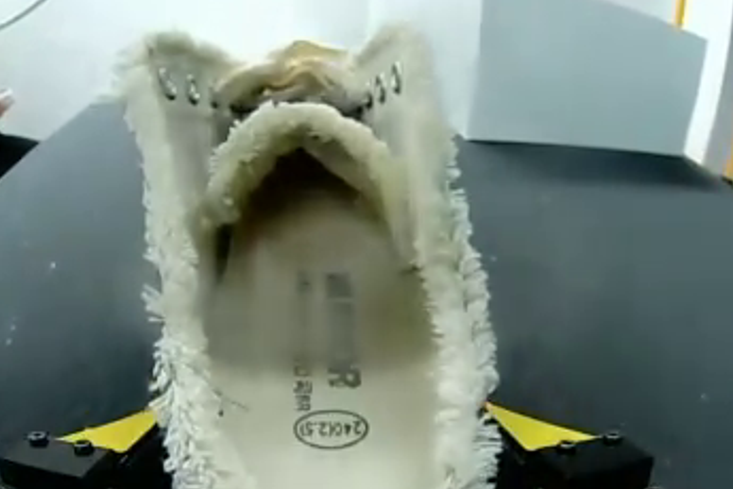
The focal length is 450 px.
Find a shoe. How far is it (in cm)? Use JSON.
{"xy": [324, 373], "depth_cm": 11.5}
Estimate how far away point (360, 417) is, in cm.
10.3
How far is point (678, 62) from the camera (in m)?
0.316
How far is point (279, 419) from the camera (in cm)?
10.3
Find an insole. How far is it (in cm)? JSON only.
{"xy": [319, 326], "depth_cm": 12.7}
